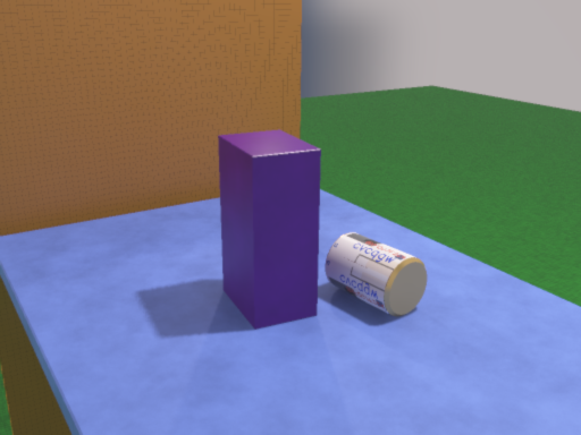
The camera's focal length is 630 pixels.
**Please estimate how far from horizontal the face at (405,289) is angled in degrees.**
about 90°

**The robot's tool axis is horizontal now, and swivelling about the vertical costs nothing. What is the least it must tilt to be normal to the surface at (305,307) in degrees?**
about 0°

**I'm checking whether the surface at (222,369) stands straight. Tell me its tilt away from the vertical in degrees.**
about 90°

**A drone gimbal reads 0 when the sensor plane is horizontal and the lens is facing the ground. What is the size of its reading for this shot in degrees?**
about 70°

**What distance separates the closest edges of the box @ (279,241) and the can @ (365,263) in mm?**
about 36 mm

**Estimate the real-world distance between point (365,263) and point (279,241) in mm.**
about 117 mm

